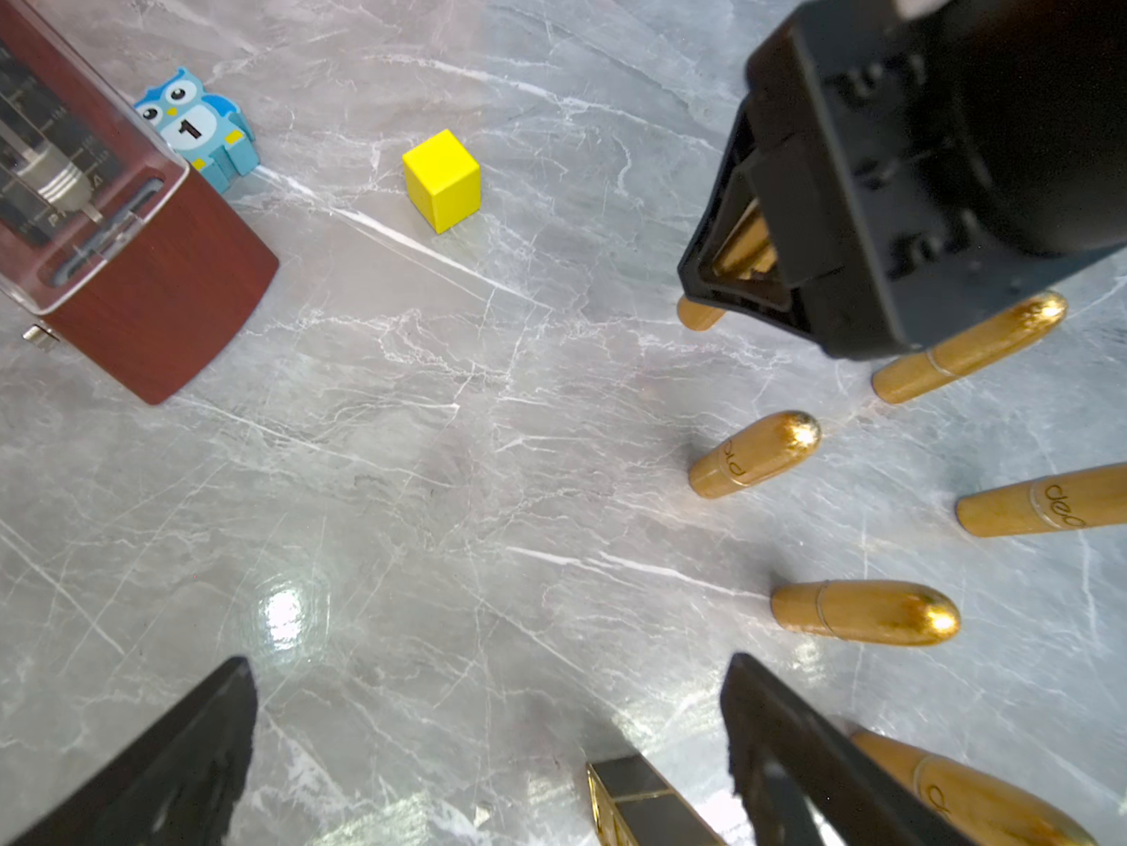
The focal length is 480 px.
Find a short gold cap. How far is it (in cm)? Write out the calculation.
Location: (872, 611)
Edge pixels: (771, 604), (959, 617)
Size in the image = sqrt((959 - 771)**2 + (617 - 604)**2) = 188 px
Physical size ~ 6.6 cm
Depth = focal length * physical size / size in the image = 480 * 6.6 / 188 = 16.9 cm
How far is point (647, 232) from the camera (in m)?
0.27
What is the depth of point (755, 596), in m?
0.20
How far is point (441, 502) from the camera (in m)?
0.22
